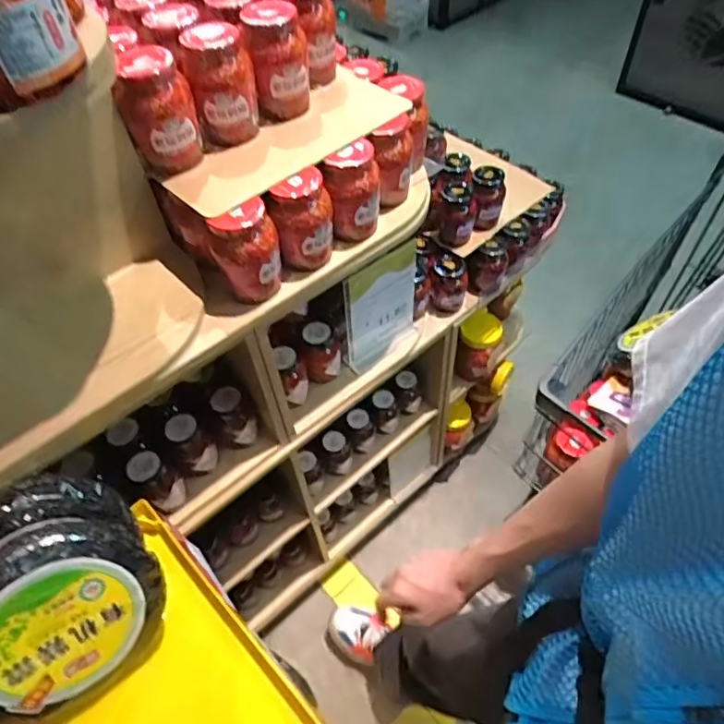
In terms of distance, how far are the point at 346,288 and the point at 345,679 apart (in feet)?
3.345

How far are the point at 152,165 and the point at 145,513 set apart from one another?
0.445m

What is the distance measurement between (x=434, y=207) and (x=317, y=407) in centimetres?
42.4

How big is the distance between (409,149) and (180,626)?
68.7 centimetres

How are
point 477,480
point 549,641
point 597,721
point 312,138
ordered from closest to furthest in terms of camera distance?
point 597,721 → point 549,641 → point 312,138 → point 477,480

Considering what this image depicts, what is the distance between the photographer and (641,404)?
43.6 centimetres

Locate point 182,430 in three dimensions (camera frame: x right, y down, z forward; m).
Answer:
(-0.269, 0.103, 0.825)

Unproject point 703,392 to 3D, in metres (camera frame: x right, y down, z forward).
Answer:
(0.180, 0.016, 0.291)

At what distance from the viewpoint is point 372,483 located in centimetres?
145.1

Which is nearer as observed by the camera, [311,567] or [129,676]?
[129,676]

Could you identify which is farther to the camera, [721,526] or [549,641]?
[549,641]

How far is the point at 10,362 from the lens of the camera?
0.686 m

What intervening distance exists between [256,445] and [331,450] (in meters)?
0.290

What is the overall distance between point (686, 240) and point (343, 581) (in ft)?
3.905

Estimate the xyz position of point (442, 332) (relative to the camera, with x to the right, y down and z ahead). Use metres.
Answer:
(0.159, -0.057, 1.086)

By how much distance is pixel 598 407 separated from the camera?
109.6cm

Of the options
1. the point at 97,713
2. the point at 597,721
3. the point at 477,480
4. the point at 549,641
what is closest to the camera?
the point at 597,721

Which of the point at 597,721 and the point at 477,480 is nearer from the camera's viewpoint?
the point at 597,721

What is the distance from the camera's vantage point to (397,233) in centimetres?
81.4

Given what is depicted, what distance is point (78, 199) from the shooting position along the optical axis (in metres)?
0.631

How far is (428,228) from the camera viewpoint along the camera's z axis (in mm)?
1056

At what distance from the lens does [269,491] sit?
45.34 inches

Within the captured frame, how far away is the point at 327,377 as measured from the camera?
988 mm
